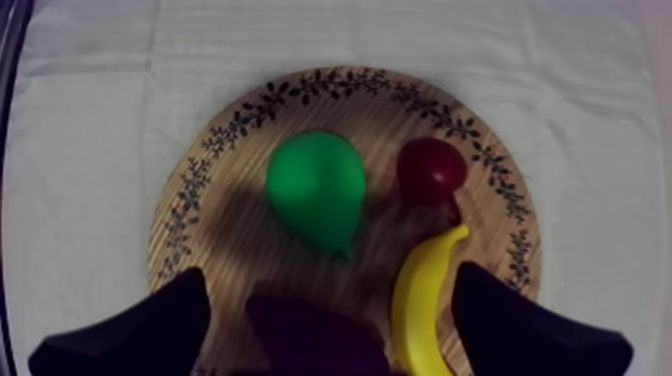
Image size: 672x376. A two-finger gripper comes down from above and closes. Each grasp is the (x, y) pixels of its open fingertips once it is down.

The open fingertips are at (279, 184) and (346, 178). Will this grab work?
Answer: No

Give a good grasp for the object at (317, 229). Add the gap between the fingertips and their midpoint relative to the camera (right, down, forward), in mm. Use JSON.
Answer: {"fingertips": [[259, 151], [367, 235]], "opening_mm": 90, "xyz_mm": [-21, 3, 252]}

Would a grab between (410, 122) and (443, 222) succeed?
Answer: Yes

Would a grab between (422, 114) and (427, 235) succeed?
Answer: Yes

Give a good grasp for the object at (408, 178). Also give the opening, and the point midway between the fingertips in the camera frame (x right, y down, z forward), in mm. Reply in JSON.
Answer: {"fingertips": [[411, 126], [439, 219]], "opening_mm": 70, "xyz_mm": [57, -12, 275]}

